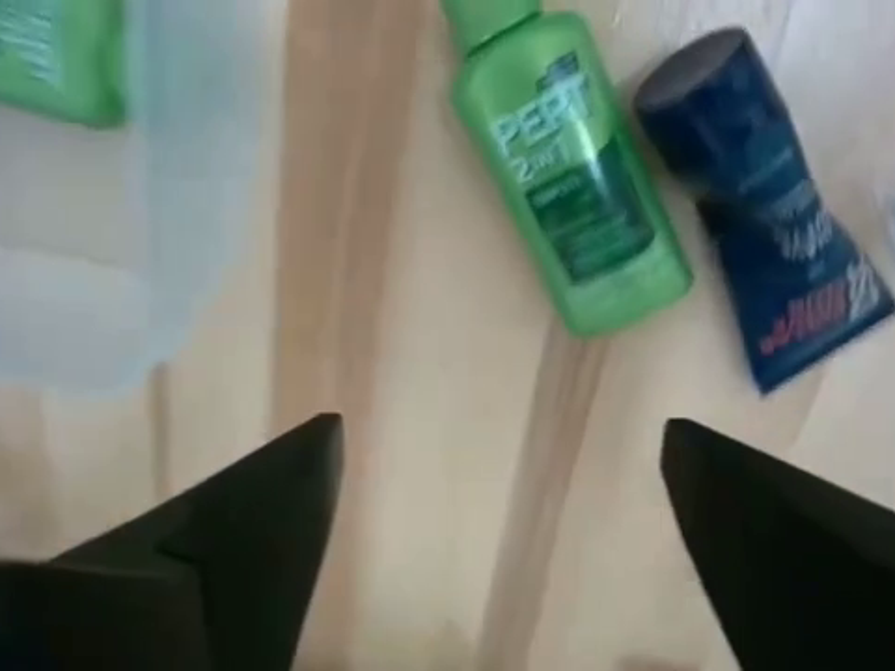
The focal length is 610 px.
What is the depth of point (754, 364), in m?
0.175
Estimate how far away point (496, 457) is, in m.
0.211
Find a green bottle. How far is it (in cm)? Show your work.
Pixel: (534, 92)
Edges: (496, 179), (624, 124)
Apparent span = √((624 - 496)² + (179 - 124)²) = 139 px
Physical span ≈ 3.3 cm
Distance = focal length × physical span / apparent span = 610 × 3.3 / 139 = 14.5 cm
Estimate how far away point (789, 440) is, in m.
0.195
